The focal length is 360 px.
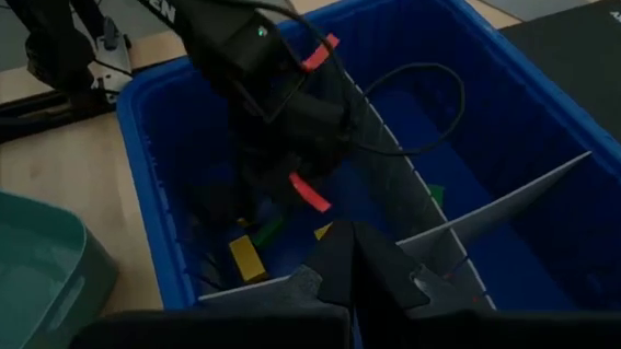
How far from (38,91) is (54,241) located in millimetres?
331

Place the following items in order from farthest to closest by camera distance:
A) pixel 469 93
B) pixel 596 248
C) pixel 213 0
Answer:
pixel 469 93 > pixel 596 248 > pixel 213 0

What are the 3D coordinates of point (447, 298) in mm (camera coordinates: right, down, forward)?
(24, 22, 61)

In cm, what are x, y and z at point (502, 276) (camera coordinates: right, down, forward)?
(25.6, 13.6, 46.7)

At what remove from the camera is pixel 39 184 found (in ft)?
1.908

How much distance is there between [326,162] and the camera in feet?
1.170

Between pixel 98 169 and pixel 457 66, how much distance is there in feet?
1.942

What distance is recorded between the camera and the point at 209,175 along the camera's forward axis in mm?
563

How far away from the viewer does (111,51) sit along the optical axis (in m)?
0.701

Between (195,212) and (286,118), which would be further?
(195,212)

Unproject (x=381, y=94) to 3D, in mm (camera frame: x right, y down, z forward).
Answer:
(126, -141, 625)

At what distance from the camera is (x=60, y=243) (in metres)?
0.517

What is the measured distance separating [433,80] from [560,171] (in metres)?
0.249

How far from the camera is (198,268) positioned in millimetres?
347

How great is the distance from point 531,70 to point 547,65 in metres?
0.308

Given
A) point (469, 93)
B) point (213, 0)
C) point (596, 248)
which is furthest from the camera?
point (469, 93)

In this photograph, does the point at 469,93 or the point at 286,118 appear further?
the point at 469,93

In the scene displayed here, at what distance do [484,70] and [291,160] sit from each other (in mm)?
288

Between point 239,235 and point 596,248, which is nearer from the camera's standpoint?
point 596,248

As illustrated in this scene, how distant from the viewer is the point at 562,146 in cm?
39.1

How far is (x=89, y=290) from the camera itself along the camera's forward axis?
17.11 inches

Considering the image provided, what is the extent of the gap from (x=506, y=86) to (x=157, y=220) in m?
0.429

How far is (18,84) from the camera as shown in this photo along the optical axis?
68.7cm
